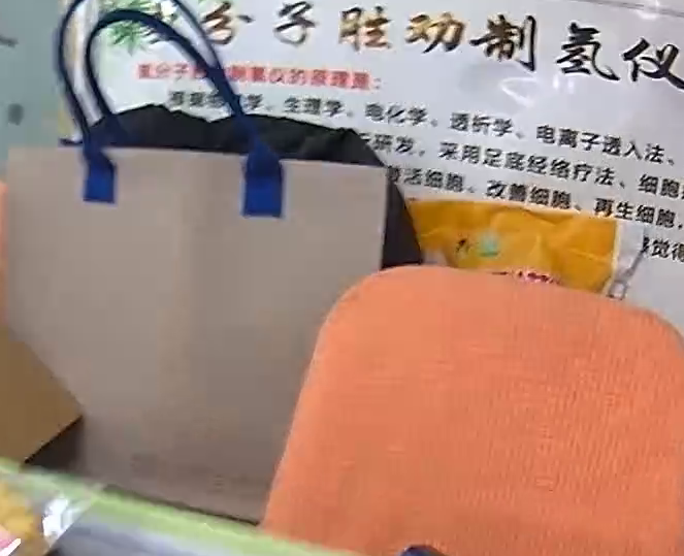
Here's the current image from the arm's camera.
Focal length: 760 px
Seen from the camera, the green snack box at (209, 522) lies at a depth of 32.0 centimetres.
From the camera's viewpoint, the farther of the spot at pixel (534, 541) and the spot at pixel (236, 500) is the spot at pixel (236, 500).
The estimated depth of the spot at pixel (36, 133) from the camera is 111.8 centimetres.
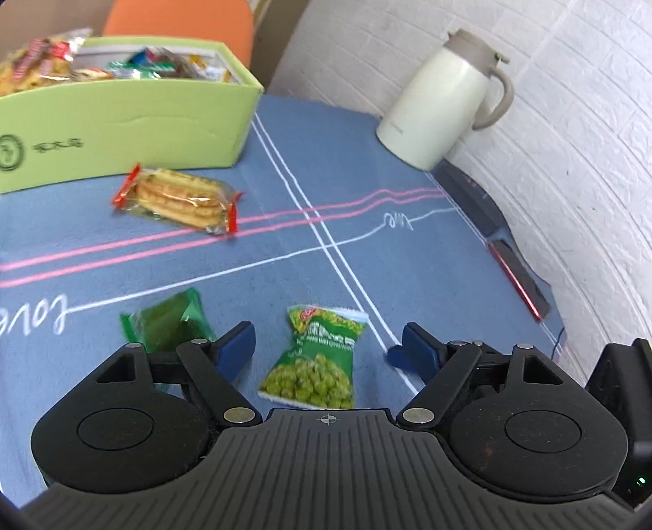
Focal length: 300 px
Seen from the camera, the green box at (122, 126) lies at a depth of 18.4 centimetres.
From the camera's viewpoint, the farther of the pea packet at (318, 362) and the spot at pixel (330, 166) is the spot at pixel (330, 166).
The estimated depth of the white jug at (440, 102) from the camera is 41.9 centimetres.
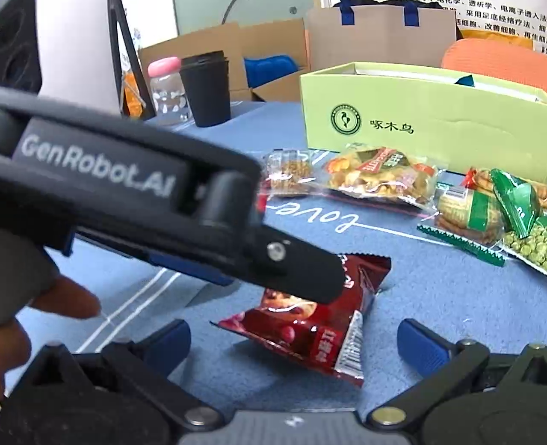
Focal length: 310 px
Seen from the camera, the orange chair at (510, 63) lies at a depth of 50.2 centimetres.
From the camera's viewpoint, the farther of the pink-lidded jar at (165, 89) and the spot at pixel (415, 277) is the pink-lidded jar at (165, 89).
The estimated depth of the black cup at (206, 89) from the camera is 48.8 centimetres.
